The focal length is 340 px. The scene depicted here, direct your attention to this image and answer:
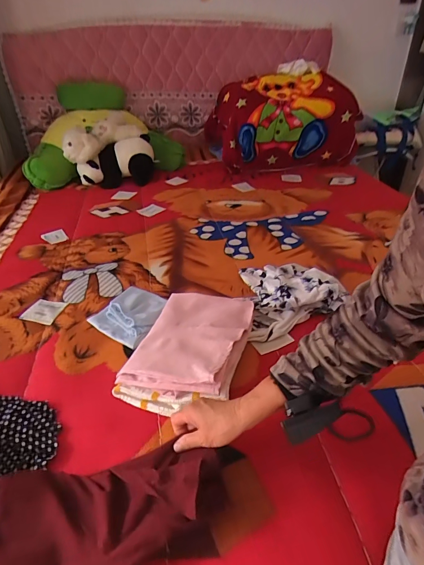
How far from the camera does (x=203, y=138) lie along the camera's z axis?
165.3 centimetres

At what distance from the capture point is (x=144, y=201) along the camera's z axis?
123.5 centimetres

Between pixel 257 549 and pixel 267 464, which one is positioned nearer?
pixel 257 549

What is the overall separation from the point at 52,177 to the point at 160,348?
100.9 centimetres

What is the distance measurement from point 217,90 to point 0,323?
149.8 centimetres

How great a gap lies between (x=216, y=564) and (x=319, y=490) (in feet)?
0.517

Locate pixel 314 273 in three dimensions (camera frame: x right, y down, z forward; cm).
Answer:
(21.9, -2.0, 73.5)

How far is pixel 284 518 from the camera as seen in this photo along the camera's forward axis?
0.430 meters

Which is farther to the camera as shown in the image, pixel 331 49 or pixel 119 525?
pixel 331 49

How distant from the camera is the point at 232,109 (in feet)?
4.951

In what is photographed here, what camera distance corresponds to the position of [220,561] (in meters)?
0.397

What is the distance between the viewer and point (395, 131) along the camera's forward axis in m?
1.673

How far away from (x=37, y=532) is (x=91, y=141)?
1210mm

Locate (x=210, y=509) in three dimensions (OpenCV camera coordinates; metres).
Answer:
(-0.002, 0.273, 0.413)

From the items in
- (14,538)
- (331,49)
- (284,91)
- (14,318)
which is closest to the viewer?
(14,538)

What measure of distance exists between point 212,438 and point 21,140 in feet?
4.949

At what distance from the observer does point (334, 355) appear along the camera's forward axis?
1.289ft

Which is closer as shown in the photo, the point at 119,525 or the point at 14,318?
the point at 119,525

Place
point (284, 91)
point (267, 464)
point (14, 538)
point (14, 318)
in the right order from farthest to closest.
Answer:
1. point (284, 91)
2. point (14, 318)
3. point (267, 464)
4. point (14, 538)

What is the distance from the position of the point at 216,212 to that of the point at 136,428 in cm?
80.9

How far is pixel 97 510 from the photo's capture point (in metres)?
0.417

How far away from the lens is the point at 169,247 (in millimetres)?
981

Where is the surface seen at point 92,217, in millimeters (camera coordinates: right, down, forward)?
(-395, -213, 1131)
